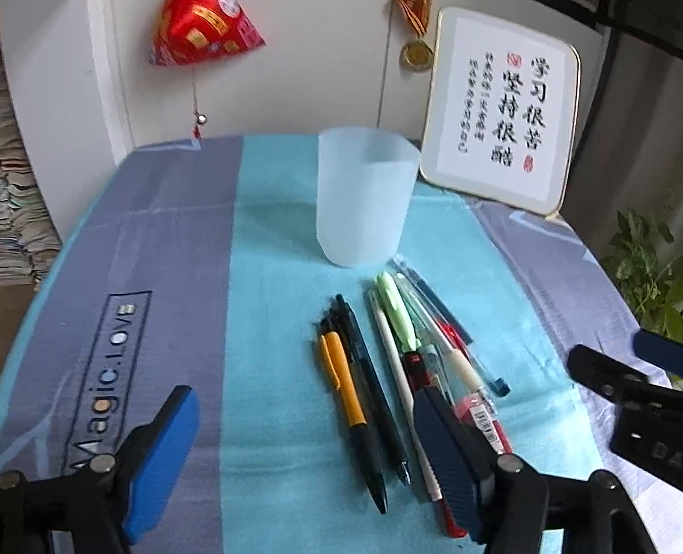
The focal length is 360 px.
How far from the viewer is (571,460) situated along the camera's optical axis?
18.1 cm

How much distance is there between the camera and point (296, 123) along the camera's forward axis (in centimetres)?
66.7

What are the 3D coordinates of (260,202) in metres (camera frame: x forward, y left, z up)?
(0.348, 0.081, 0.076)

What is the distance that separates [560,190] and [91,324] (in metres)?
0.513

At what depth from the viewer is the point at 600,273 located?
33.3 centimetres

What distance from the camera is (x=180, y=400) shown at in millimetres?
96

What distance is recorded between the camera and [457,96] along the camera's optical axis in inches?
14.52

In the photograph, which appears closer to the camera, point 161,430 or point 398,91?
point 161,430

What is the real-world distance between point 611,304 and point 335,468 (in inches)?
12.79

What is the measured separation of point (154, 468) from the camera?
7.0 cm

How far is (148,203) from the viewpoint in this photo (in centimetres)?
33.3

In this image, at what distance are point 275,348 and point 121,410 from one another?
109 millimetres

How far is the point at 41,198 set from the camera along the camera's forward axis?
0.692 metres

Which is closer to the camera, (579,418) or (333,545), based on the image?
(333,545)

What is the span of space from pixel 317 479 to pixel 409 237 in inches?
9.09

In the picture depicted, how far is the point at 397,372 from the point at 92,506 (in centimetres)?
19.0

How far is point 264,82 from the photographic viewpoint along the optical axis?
599 mm

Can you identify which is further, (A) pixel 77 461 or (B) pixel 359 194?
(B) pixel 359 194

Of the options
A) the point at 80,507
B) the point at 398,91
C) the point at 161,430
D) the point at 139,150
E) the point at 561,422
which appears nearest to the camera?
the point at 80,507

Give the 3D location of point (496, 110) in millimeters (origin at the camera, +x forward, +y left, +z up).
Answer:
(366, -188, 200)

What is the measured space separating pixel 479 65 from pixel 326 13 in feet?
1.097

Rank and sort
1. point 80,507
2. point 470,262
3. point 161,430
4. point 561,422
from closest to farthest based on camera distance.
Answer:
1. point 80,507
2. point 161,430
3. point 561,422
4. point 470,262

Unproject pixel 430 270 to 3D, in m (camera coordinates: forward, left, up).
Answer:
(0.300, -0.077, 0.006)
